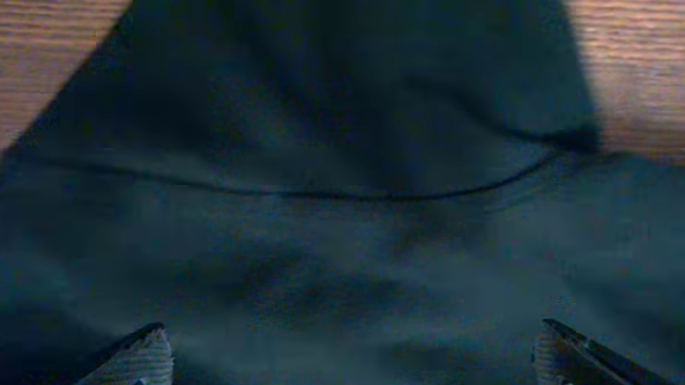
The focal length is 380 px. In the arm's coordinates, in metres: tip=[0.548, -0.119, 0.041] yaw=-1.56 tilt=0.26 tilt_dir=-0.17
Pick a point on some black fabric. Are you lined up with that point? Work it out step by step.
Black fabric: pixel (302, 183)
Where the gripper would land: (346, 270)
Offset right in the image ≈ -0.017 m
Offset up in the image ≈ 0.034 m
Image right, in the arm's axes = (cos(yaw), sin(yaw)) = (cos(-1.56), sin(-1.56)) = (0.011, -1.000)
Image up, in the arm's axes = (-sin(yaw), cos(yaw)) = (1.000, 0.011)
Move = offset right × image right + offset up × image up = -0.017 × (0.011, -1.000) + 0.034 × (1.000, 0.011) = (0.034, 0.017) m
New position = tip + move = (0.548, -0.119) + (0.034, 0.017) = (0.582, -0.102) m
Distance to move = √(0.034² + 0.017²) = 0.038 m
Lined up (within 0.02 m)? 0.038 ≥ 0.02, so no
